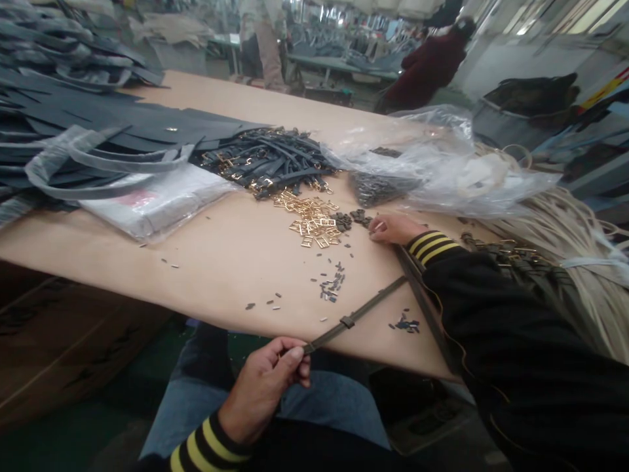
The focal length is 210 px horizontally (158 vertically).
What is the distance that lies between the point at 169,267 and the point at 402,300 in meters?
0.361

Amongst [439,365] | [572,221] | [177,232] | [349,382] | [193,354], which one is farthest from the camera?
[193,354]

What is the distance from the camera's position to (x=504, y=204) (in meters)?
0.394

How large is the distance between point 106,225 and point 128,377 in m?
0.833

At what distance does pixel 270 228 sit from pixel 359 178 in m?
0.253

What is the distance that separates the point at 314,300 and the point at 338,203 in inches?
11.28

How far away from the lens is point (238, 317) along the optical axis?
0.897ft

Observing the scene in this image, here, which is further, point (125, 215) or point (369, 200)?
point (369, 200)

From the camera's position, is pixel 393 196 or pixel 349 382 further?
pixel 393 196

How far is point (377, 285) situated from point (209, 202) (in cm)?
37.2

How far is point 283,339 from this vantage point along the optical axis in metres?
0.252

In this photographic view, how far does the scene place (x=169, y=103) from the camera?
787mm

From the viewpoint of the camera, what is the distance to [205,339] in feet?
1.782

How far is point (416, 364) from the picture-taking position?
26.4 centimetres

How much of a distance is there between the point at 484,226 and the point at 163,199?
26.17 inches

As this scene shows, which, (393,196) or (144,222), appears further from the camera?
(393,196)

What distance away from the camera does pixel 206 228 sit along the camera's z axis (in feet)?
1.216

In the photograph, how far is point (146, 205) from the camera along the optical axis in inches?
12.85

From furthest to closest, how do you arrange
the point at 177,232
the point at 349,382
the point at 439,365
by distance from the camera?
the point at 177,232 > the point at 349,382 > the point at 439,365

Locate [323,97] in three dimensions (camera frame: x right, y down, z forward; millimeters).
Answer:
(76, -1610, 1854)

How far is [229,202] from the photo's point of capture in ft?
1.376

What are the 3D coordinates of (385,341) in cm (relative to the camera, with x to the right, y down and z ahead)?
(9.5, 18.9, 27.8)

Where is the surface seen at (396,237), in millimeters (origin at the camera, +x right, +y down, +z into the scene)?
(131, 3, 335)
